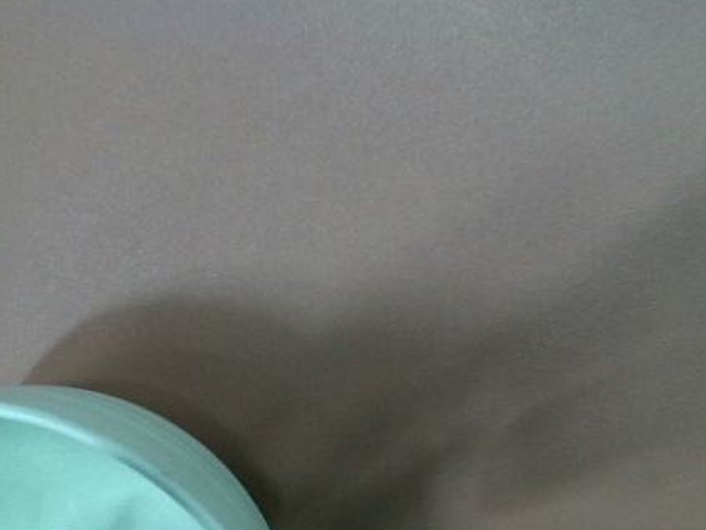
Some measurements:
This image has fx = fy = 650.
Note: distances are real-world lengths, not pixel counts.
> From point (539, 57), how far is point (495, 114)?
About 0.016 meters
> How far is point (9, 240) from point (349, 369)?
About 0.106 meters
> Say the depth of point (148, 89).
About 0.170 meters
